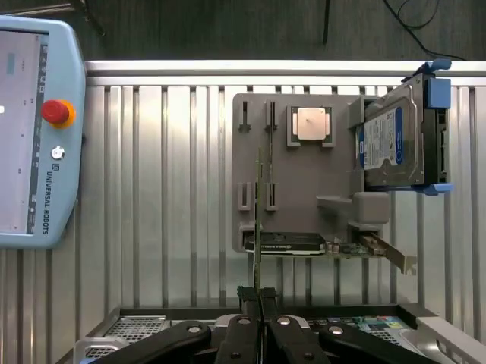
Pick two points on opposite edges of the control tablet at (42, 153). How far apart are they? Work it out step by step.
Actual size: about 29.4 cm
Edges: (42, 19), (42, 248)
Apparent size = 248 - 19 = 229 px
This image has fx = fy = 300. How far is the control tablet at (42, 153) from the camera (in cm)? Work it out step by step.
Depth = focal length * actual size / apparent size = 300 * 29.4 / 229 = 38.5 cm
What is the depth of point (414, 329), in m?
0.360
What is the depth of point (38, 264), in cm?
40.7
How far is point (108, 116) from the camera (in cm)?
41.6
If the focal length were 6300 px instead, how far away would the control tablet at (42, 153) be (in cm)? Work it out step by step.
Depth = focal length * actual size / apparent size = 6300 * 29.4 / 229 = 808.8 cm
